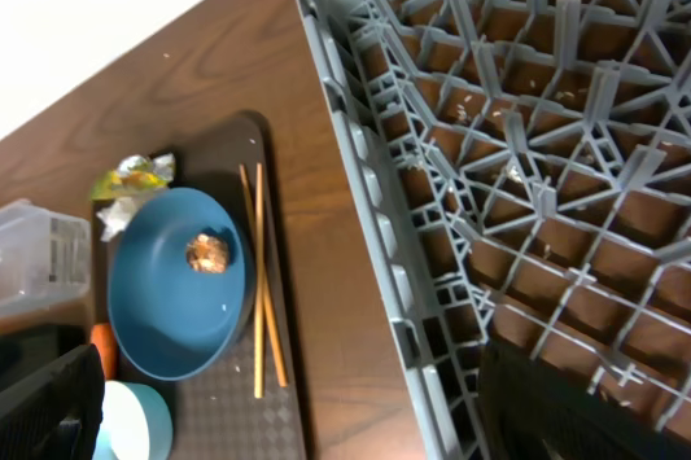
Q: To drag the blue plate at (178, 309) toward the middle of the image, which side of it do you hold, left or right?
A: right
Q: Would nudging the camera leftward bring the blue plate at (178, 309) closer to the middle of the view?
A: yes
